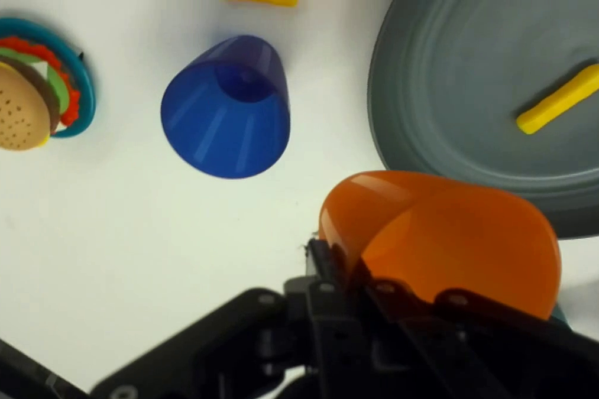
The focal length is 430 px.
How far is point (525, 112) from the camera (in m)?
0.289
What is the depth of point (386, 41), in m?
0.258
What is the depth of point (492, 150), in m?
0.316
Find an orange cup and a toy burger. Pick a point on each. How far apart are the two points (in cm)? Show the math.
Orange cup: pixel (443, 234), depth ≈ 20.3 cm
Toy burger: pixel (25, 93), depth ≈ 29.5 cm
Gap in the image plane ≈ 25.9 cm
Depth gap = 29.5 − 20.3 = 9.2 cm
Distance = √(gap in the image plane² + depth gap²) = √(25.9² + 9.2²) = 27.5 cm
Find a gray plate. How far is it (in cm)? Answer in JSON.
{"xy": [474, 57], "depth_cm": 28.0}
